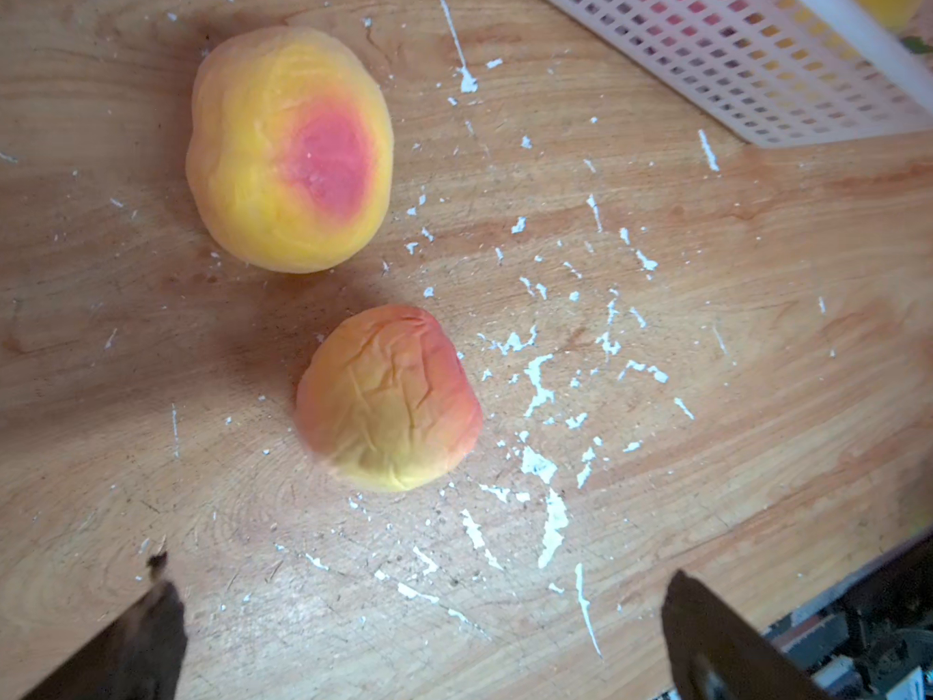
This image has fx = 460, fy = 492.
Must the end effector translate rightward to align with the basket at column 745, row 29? Yes.
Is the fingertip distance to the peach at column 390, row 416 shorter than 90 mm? Yes.
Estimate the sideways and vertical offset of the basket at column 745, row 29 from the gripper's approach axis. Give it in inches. 6.2 in to the right; 4.5 in up.
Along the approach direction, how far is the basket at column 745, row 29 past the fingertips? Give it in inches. 7.6 in.
